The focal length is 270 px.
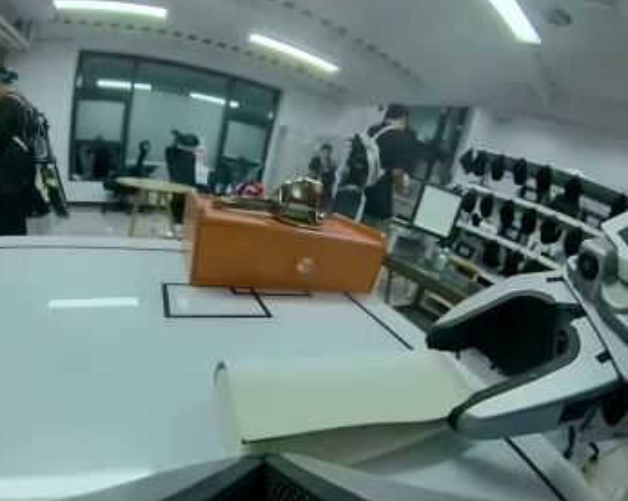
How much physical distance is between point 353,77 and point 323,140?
125.3 centimetres

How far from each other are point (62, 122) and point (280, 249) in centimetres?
525.6

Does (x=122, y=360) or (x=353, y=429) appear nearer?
(x=353, y=429)

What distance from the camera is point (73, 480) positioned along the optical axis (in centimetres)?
5.9

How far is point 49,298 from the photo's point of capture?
16.5cm

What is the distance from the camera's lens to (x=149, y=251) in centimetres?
31.6

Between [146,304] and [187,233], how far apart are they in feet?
0.387

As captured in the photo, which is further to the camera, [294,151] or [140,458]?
[294,151]

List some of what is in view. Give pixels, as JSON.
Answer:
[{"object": "glasses case", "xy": [287, 244]}]

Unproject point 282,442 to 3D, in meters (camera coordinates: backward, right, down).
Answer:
(-0.100, -0.011, 0.083)

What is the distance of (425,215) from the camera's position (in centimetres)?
257.9

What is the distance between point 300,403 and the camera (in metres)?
0.113

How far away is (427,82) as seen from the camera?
3770mm

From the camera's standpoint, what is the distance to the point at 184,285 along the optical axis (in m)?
0.254

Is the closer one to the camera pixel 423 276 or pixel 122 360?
pixel 122 360

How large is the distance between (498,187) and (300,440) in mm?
3318

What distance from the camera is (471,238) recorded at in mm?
2970

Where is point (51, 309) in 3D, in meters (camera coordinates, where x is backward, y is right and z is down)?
(-0.154, -0.205, 0.036)
